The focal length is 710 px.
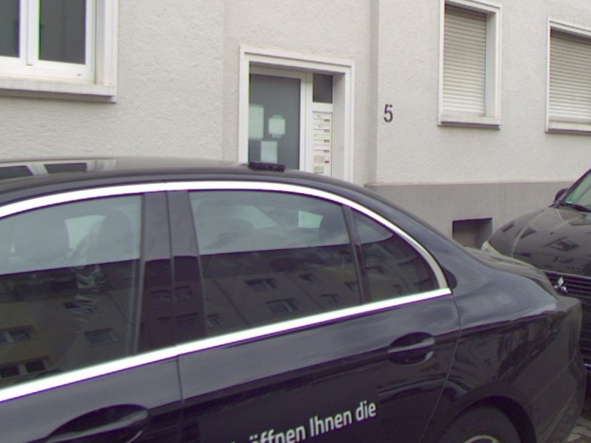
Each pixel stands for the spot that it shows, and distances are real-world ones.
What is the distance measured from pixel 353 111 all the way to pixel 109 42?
2943mm

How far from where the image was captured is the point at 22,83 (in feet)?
17.4

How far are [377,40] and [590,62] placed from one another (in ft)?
16.7

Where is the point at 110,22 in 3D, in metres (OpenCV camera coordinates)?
(-1.54, -1.60, 5.78)

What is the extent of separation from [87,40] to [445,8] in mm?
4601

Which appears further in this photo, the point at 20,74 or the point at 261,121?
the point at 261,121

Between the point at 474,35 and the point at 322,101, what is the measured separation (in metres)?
2.54

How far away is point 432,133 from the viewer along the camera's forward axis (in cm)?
845

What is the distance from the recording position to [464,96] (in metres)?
9.07

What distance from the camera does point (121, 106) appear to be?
19.4 ft

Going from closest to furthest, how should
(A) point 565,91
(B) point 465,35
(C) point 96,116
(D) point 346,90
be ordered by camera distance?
1. (C) point 96,116
2. (D) point 346,90
3. (B) point 465,35
4. (A) point 565,91

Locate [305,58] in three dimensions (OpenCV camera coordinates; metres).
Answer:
(0.11, -1.64, 7.27)

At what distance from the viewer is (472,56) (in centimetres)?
913

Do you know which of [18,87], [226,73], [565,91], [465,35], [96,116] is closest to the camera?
[18,87]

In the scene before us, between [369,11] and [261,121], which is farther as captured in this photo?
[369,11]

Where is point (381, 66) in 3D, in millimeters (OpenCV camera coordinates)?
(965, -1693, 7842)

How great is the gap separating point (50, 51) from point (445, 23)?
4857mm

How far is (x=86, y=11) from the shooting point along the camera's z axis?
5.80m

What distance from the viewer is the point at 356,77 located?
306 inches

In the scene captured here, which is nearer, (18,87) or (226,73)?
(18,87)

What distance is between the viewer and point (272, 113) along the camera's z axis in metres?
7.36

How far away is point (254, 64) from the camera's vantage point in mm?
7114

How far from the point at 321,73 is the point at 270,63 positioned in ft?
2.67
